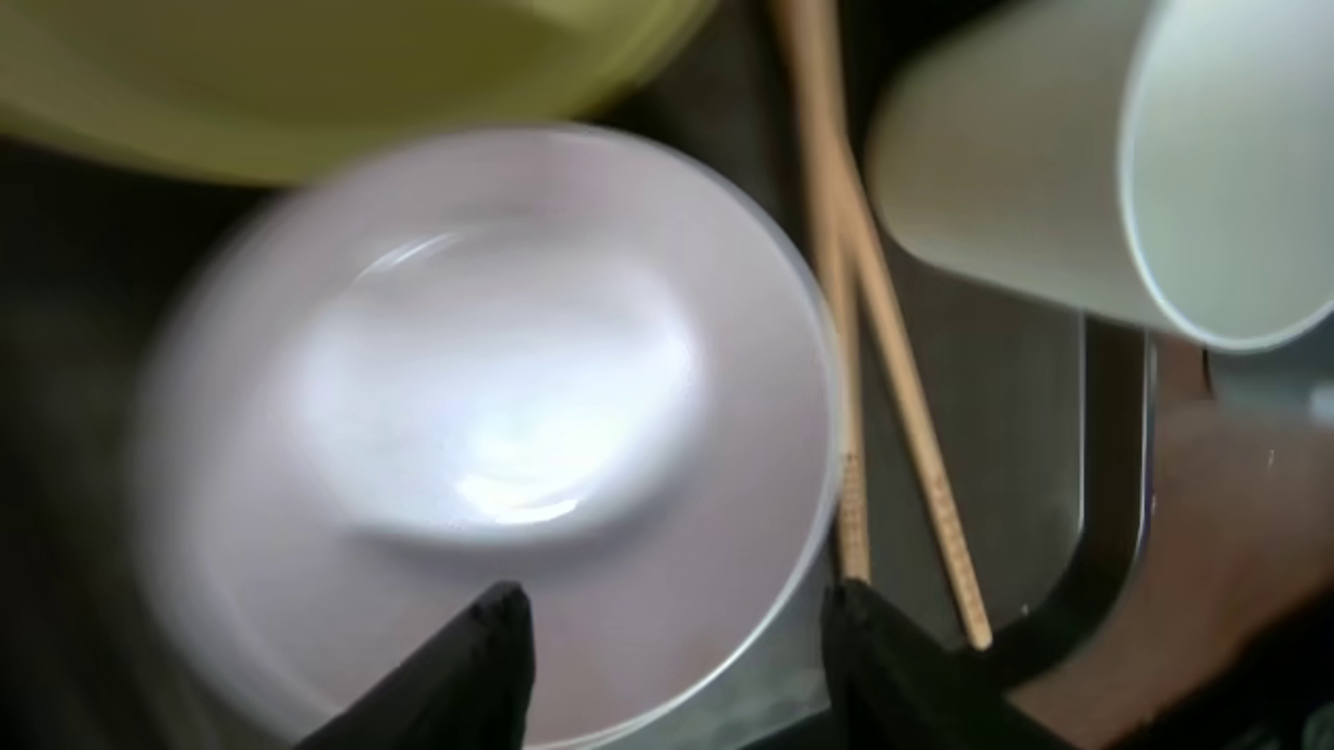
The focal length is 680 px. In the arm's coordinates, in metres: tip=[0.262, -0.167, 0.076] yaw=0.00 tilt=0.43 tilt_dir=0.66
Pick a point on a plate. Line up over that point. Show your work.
Plate: pixel (492, 382)
Going straight down, the gripper lands at: (563, 457)
Error right in the image ~ -0.016 m
Error up in the image ~ 0.019 m
Image right, in the arm's axes = (cos(yaw), sin(yaw)) = (cos(0.00), sin(0.00)) = (1.000, 0.000)
Image up, in the arm's axes = (-sin(yaw), cos(yaw)) = (0.000, 1.000)
Move = error right * image right + error up * image up = -0.016 * (1.000, 0.000) + 0.019 * (0.000, 1.000) = (-0.016, 0.019) m
Goal = tip + move = (0.262, -0.167) + (-0.016, 0.019) = (0.246, -0.148) m
Length of the move = sqrt((-0.016)**2 + 0.019**2) = 0.025 m
Lined up before the move (within 0.02 m)? 0.025 >= 0.02, so no
